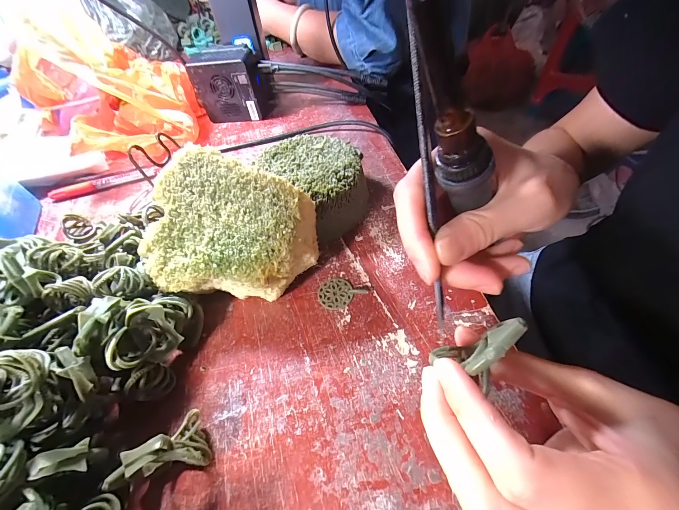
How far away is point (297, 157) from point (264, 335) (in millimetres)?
150

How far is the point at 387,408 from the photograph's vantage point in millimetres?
165

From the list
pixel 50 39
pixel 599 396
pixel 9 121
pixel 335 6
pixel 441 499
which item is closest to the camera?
pixel 599 396

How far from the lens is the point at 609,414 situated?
109 mm

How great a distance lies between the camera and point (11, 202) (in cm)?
27.3

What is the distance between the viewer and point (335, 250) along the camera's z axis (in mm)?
241

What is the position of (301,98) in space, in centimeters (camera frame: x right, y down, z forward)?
(-5.5, -22.7, 41.4)

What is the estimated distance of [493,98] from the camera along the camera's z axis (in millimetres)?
1645

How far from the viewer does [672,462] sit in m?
0.092

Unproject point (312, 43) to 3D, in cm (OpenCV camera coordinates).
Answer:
(-4.7, -36.8, 49.6)

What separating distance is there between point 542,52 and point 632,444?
7.808 feet

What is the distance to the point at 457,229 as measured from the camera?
0.422ft

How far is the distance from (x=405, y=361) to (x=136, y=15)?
71.8cm

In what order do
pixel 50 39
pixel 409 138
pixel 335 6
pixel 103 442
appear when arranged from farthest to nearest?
pixel 409 138, pixel 335 6, pixel 50 39, pixel 103 442

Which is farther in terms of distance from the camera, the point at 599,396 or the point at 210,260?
the point at 210,260

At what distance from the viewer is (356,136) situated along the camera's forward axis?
0.343 meters

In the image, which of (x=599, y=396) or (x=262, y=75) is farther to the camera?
(x=262, y=75)

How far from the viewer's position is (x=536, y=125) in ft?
5.767

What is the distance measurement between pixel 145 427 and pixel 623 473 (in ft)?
0.737

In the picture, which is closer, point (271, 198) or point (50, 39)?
point (271, 198)

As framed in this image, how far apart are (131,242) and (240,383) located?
5.59 inches

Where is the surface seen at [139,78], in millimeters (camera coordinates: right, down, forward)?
(-231, -204, 329)

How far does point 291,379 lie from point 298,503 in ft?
0.199
